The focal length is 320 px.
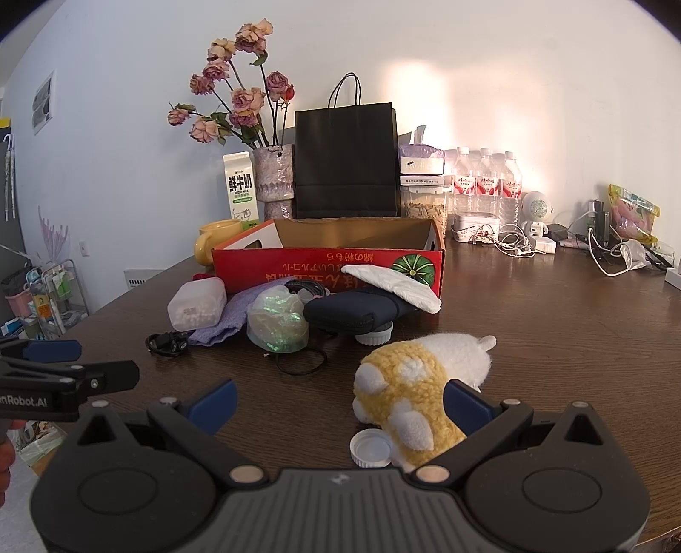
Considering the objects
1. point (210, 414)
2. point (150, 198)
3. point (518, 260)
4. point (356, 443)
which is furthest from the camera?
point (150, 198)

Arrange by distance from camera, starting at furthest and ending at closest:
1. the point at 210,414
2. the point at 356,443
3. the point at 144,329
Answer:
the point at 144,329 > the point at 356,443 > the point at 210,414

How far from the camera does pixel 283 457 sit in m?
0.202

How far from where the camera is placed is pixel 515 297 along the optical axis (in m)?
0.412

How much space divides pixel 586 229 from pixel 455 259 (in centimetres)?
48.7

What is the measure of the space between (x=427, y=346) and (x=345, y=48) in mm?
860

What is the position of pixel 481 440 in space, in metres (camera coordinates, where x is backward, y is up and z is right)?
(-0.067, -0.032, 0.034)

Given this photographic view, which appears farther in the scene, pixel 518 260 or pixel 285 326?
pixel 518 260

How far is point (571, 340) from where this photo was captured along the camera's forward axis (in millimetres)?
301

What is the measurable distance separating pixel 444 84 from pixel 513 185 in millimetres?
320

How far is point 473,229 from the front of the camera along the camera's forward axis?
0.666 metres

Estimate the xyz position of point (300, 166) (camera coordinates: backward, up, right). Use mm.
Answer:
(-746, 355, -104)

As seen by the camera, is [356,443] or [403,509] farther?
[356,443]

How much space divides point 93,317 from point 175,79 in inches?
36.56

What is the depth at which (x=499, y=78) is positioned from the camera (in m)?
0.589

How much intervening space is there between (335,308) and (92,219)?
62.95 inches

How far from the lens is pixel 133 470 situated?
0.158ft

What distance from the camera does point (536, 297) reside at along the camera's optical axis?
1.335 feet

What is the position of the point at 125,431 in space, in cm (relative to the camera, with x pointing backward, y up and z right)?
(-6.1, -3.1, -5.3)

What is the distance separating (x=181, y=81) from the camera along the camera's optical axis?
0.800 metres

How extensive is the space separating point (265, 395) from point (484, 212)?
0.689m

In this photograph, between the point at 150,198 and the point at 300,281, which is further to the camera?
the point at 150,198

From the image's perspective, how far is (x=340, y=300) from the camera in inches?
11.84
